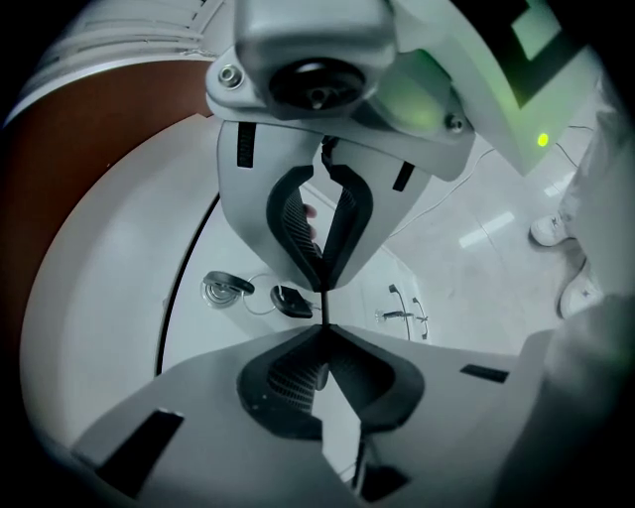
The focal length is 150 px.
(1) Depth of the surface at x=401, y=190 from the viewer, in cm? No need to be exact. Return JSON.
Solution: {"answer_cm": 9}
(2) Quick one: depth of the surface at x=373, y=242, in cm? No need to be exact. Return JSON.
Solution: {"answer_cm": 11}
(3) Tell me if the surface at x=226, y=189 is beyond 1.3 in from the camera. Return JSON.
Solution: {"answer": true}
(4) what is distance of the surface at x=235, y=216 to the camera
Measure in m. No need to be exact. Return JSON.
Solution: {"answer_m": 0.09}
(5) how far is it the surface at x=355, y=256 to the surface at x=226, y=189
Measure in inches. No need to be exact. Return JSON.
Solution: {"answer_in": 4}
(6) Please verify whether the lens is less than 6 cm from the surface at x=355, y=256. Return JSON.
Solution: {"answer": false}
